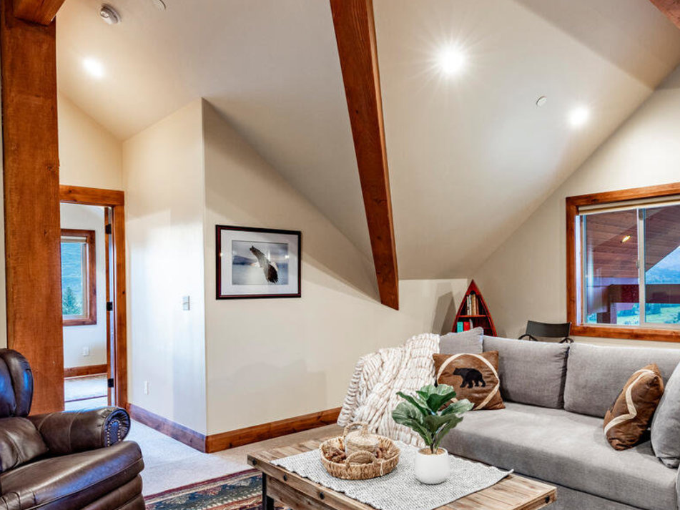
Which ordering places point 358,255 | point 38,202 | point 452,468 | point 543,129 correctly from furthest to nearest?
point 358,255, point 543,129, point 38,202, point 452,468

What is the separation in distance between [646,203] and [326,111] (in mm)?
2941

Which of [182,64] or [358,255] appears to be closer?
[182,64]

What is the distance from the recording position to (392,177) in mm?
4120

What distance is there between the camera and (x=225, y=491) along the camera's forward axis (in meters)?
3.43

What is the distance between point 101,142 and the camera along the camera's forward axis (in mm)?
5556

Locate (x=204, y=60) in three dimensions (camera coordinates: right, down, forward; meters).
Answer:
(-0.87, -1.29, 4.06)

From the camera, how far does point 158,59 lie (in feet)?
14.1

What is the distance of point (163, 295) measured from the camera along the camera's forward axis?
16.4 ft

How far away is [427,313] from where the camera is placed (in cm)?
569

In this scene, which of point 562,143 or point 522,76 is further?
point 562,143

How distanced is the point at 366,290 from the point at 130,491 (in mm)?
2842

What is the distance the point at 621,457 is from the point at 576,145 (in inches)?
128

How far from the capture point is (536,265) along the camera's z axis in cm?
544

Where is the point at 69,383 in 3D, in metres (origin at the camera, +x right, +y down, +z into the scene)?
(-3.30, 1.63, 7.61)

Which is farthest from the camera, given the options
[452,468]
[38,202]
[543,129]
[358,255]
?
[358,255]

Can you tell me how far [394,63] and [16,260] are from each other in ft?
8.04

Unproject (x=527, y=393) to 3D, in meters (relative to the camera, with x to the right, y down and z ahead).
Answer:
(1.14, 0.84, 3.26)

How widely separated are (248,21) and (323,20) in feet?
1.79

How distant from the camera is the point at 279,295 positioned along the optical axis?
4.74 m

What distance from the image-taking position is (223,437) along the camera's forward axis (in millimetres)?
4336

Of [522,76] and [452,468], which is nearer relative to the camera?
[452,468]

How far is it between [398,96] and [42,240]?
228cm
